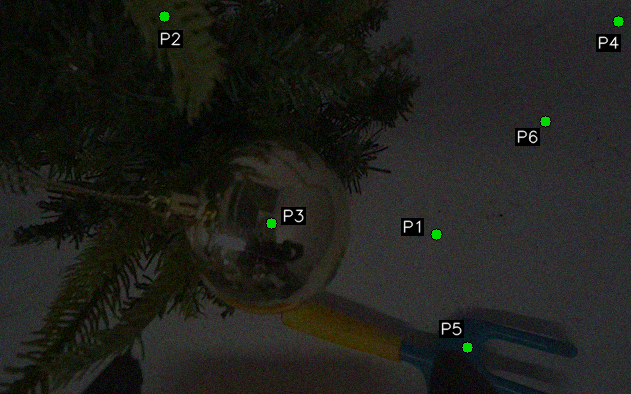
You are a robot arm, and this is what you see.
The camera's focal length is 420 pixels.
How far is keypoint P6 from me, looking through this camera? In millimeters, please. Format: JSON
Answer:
{"answer_mm": 369}
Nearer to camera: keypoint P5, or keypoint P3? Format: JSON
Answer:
{"answer": "keypoint P3"}
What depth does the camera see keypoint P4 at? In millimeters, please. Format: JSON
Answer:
{"answer_mm": 372}
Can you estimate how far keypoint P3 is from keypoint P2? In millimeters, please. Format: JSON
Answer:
{"answer_mm": 71}
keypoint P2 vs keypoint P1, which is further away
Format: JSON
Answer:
{"answer": "keypoint P1"}
